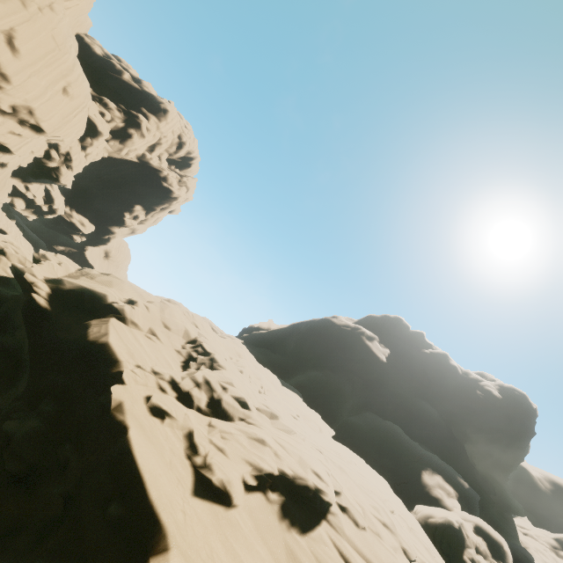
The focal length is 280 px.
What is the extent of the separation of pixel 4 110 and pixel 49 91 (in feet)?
15.4

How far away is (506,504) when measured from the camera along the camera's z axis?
126 ft

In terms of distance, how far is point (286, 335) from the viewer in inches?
2082

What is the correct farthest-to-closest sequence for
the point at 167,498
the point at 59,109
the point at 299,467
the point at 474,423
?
the point at 474,423 → the point at 59,109 → the point at 299,467 → the point at 167,498

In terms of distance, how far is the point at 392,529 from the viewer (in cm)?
1234

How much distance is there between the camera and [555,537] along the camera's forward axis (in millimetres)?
50000

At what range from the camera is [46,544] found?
6305 millimetres

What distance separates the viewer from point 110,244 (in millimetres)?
66000

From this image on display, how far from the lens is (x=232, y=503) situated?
8.45 metres

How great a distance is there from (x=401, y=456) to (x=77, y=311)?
3677cm

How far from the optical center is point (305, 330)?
52.2 m

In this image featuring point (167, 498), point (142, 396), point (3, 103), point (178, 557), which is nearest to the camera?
point (178, 557)

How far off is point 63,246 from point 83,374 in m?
63.2

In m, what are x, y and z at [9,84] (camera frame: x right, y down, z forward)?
(-24.48, -17.76, 25.31)

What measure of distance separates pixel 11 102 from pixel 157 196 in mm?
34589

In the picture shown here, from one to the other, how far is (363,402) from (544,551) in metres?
39.3

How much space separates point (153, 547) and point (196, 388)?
680cm

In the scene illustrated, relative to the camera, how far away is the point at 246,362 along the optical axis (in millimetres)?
21719

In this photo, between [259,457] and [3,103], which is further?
[3,103]

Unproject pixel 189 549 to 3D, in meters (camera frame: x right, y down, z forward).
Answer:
(-2.11, 6.14, 6.46)

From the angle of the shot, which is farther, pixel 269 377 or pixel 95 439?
pixel 269 377

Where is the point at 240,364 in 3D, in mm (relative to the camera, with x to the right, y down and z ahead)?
(-2904, 5902, 19984)

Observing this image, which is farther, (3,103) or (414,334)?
(414,334)
